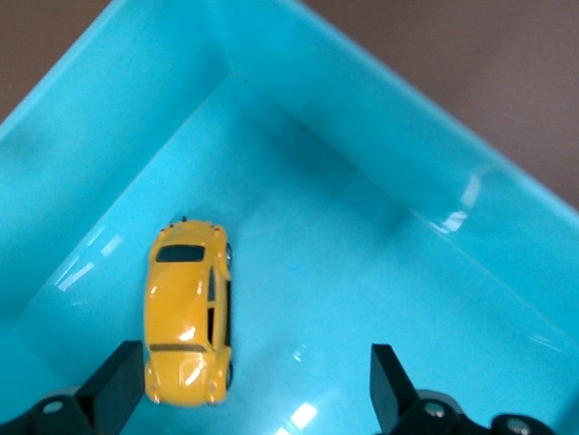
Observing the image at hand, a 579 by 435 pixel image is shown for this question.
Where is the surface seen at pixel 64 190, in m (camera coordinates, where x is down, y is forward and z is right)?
(-0.014, 0.198, -0.116)

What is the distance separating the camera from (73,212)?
8.55 inches

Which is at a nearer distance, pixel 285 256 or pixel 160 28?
pixel 160 28

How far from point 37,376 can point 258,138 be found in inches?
7.34

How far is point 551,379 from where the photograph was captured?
0.722ft

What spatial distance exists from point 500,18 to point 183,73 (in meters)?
0.20

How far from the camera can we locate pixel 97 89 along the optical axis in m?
0.17

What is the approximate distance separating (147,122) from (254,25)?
8.0 centimetres

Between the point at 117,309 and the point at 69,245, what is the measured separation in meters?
0.05

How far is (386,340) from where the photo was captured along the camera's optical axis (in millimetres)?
227

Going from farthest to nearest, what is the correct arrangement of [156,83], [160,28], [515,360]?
[515,360] > [156,83] > [160,28]

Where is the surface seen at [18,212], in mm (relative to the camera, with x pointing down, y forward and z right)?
(-2, 181, -129)

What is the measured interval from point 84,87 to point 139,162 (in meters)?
0.08

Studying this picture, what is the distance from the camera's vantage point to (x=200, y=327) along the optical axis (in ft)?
0.66

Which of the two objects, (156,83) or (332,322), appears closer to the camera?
(156,83)

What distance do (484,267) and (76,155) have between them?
0.23 meters

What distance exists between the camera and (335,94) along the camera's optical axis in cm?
19.2

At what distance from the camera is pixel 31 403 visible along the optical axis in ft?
0.64

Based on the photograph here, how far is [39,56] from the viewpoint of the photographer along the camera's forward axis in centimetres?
25.5

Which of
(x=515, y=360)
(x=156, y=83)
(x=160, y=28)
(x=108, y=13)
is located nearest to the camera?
(x=108, y=13)

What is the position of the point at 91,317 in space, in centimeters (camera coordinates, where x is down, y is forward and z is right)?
(6.1, 23.6, -12.1)

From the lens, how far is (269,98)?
24.5 cm
